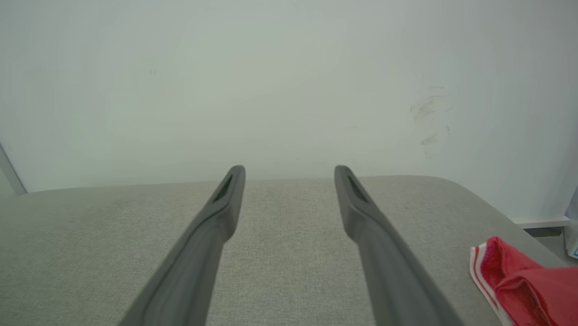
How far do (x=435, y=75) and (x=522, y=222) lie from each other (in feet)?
1.940

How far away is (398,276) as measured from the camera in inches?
2.44

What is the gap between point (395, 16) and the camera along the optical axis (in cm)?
52.4

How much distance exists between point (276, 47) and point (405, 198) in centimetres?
45.6

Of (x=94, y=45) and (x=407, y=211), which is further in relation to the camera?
(x=94, y=45)

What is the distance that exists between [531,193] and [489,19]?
54.3 centimetres

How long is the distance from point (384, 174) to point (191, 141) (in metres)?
0.579

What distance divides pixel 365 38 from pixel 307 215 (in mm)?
456

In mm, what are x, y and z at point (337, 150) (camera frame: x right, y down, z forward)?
(139, -36, 651)

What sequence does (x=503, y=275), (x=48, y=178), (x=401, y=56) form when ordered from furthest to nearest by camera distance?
(x=48, y=178), (x=401, y=56), (x=503, y=275)

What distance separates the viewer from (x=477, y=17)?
512 mm

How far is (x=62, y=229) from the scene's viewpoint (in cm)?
36.0

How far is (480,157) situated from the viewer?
2.102 ft

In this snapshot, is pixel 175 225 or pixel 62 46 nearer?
pixel 175 225

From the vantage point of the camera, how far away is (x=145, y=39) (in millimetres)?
571

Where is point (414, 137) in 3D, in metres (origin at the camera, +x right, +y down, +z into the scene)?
(0.348, -0.070, 0.628)

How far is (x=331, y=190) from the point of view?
0.441 metres

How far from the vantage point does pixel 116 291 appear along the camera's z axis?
25.1 cm

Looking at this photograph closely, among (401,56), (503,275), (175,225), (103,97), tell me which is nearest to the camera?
(503,275)

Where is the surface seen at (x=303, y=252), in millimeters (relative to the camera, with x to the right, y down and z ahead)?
(19, 115, 292)

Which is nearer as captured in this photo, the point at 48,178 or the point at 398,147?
the point at 398,147

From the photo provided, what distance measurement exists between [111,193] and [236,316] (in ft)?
1.460

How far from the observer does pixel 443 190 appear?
16.98 inches
